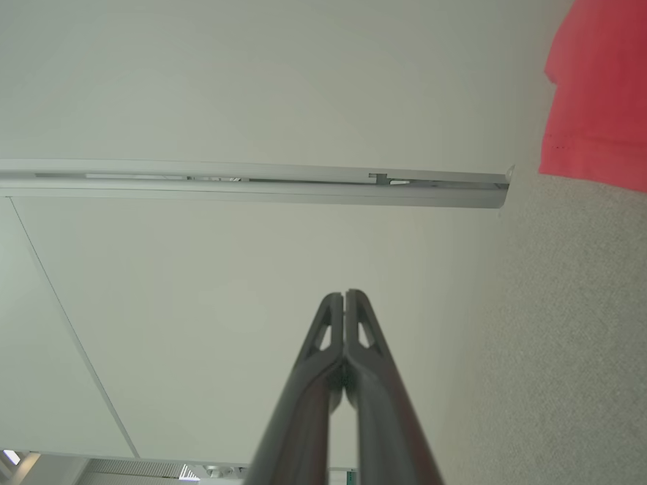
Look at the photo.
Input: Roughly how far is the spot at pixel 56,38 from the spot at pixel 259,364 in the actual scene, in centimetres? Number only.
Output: 80.4
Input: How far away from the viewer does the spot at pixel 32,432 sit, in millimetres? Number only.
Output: 1208
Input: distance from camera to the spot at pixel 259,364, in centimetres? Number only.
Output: 96.8
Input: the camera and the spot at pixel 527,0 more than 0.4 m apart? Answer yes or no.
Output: Yes
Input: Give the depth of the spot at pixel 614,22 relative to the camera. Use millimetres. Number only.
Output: 126
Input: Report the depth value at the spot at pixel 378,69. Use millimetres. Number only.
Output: 619
